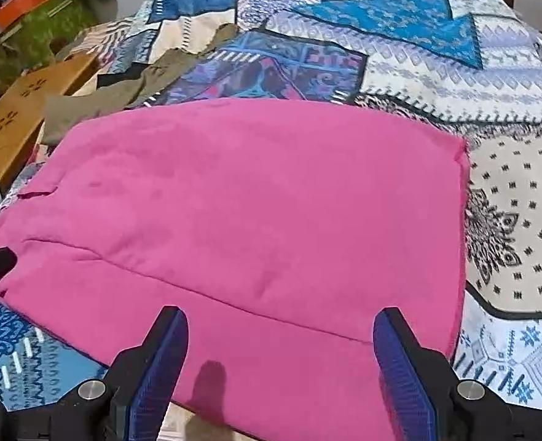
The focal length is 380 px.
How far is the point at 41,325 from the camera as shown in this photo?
0.529 feet

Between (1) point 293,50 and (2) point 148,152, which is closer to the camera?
(2) point 148,152

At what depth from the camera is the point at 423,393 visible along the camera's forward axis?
0.073m

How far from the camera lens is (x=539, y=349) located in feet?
0.602

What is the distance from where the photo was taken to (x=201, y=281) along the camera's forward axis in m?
0.175

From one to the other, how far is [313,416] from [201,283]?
81mm

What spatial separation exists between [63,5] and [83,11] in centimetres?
13.7

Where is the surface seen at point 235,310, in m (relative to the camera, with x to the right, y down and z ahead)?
(-0.016, 0.039, 0.163)

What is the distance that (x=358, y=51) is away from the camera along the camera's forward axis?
39.3cm

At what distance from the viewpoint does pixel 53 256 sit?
196 mm

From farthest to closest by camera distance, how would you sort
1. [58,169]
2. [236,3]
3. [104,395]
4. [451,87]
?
[236,3], [451,87], [58,169], [104,395]

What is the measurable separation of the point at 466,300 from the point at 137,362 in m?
0.188

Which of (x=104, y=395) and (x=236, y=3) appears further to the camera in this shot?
(x=236, y=3)

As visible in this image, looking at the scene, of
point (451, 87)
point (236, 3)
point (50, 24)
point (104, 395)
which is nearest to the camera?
point (104, 395)

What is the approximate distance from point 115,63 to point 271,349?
691mm

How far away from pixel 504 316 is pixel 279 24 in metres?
0.384

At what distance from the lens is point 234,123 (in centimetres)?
26.9

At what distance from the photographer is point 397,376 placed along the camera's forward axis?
8.9cm

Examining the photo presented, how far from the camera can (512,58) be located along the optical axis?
0.375 metres

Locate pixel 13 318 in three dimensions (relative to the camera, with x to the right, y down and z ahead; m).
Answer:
(-0.143, 0.054, 0.170)

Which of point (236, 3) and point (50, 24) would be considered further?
point (50, 24)

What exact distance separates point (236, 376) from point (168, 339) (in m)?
0.052

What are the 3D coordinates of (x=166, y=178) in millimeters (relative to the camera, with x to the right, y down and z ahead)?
(-66, -27, 234)
